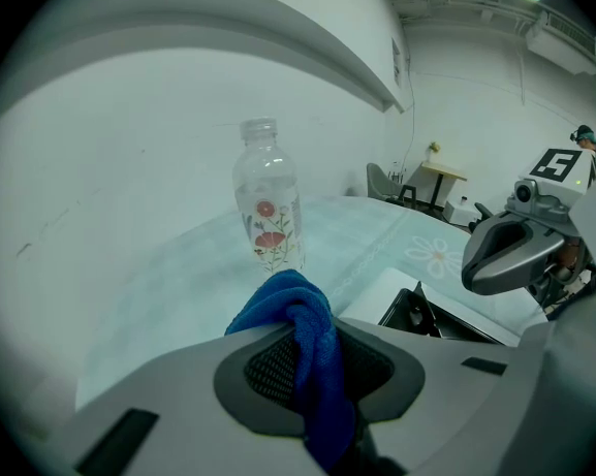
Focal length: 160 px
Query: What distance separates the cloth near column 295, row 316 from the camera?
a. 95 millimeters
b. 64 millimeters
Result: a
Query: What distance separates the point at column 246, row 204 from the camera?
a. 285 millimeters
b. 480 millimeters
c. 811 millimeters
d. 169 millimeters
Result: d
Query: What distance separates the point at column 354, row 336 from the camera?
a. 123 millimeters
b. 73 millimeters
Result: b
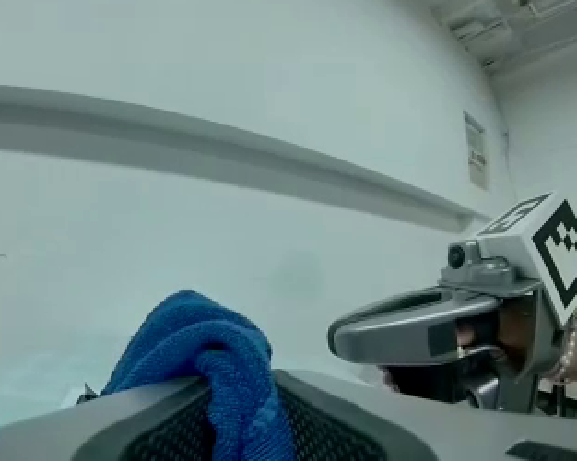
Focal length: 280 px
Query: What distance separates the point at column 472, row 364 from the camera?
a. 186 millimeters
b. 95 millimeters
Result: a
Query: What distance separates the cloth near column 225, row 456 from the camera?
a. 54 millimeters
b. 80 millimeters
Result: b
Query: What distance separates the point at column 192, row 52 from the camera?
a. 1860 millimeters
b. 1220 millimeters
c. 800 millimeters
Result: c
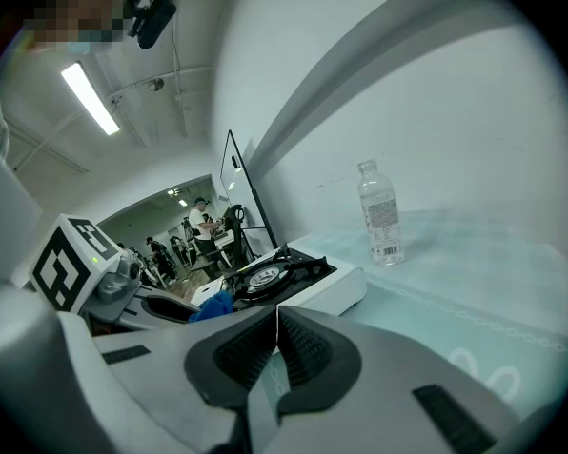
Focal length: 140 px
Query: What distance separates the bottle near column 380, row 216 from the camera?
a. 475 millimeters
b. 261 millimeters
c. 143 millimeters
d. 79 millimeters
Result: b
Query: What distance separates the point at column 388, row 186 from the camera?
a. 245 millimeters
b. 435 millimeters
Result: a
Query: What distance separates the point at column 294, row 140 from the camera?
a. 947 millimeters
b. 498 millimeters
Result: a
